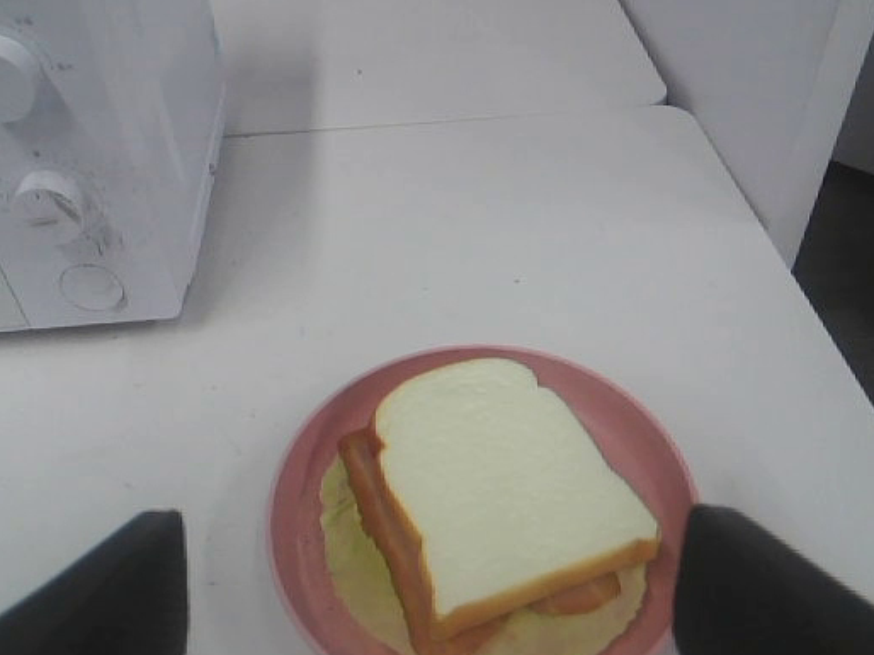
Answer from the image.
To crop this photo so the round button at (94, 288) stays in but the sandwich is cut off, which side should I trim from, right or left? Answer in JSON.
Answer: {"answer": "right"}
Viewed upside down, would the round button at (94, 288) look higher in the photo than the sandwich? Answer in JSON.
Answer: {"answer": "no"}
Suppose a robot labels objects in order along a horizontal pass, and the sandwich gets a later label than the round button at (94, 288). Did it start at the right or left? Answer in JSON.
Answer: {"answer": "left"}
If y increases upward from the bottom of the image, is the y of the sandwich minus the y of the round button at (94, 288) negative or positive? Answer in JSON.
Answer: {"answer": "negative"}
